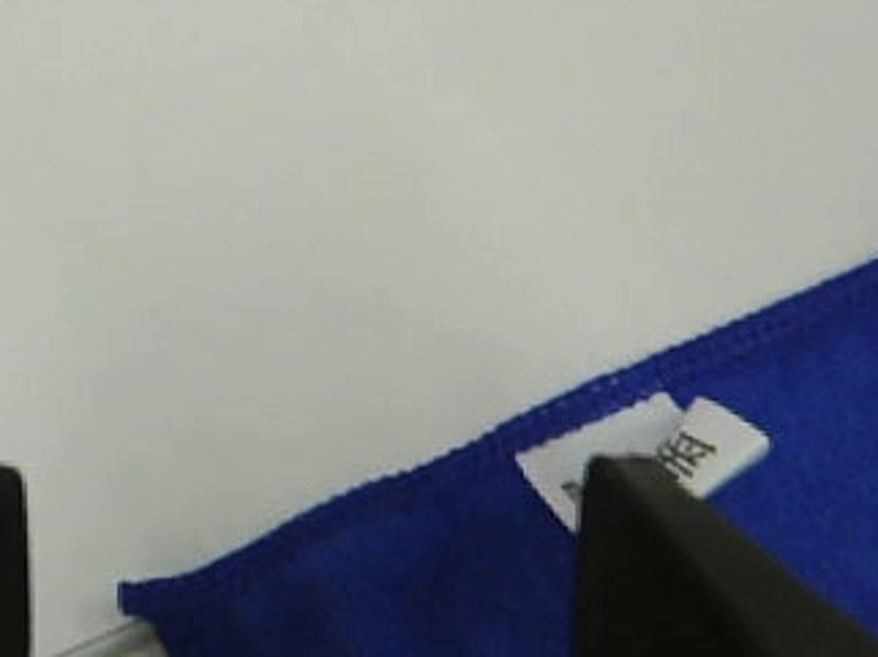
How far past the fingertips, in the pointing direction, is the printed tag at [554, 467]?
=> Estimated 7.2 cm.
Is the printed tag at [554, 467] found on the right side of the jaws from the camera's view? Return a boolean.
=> True
